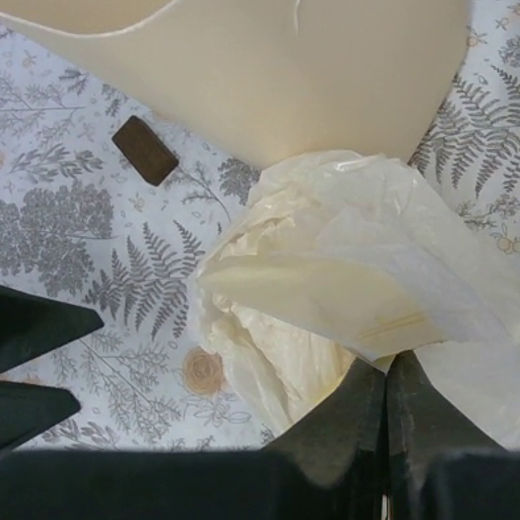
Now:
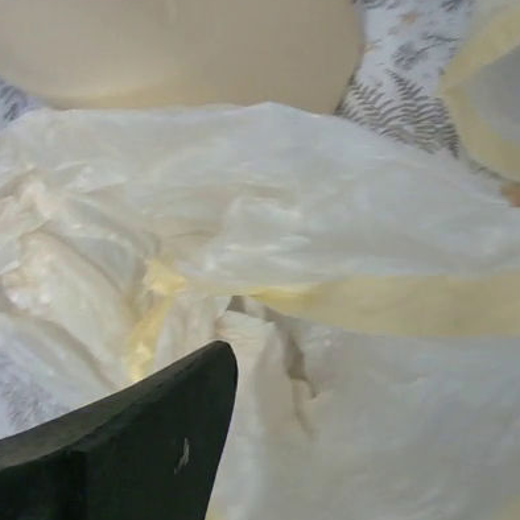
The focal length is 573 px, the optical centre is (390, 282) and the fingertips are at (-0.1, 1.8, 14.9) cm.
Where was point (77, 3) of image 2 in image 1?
[205, 27]
